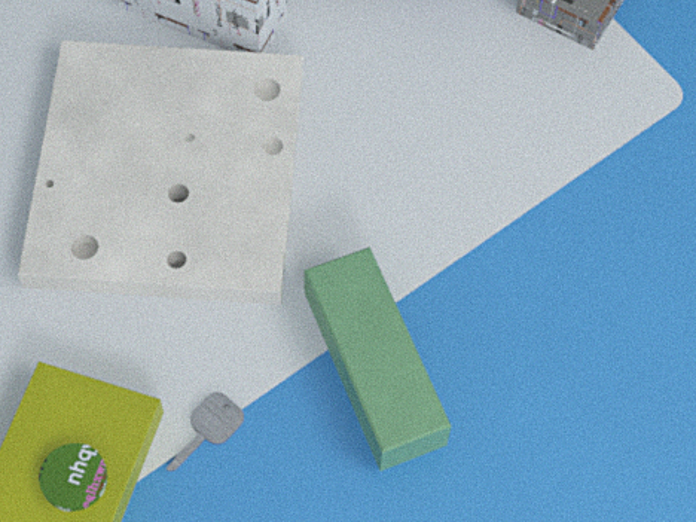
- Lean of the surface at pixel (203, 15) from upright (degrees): 0
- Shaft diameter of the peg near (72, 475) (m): 0.037
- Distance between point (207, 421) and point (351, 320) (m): 0.104
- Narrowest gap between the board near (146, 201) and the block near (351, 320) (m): 0.014
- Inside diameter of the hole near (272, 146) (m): 0.013
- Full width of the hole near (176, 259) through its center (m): 0.012
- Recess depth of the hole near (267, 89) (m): 0.007
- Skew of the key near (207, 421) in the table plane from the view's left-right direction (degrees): 49
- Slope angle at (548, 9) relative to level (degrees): 89
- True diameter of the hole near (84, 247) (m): 0.017
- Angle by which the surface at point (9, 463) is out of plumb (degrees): 90
